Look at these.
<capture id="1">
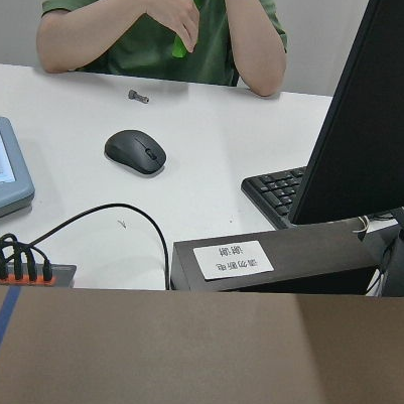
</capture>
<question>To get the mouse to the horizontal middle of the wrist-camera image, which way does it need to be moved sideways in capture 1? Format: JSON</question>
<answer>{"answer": "right"}</answer>
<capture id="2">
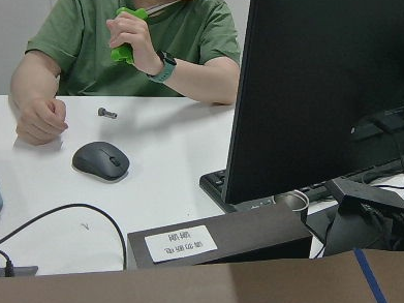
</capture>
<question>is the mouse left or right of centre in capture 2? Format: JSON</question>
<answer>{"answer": "left"}</answer>
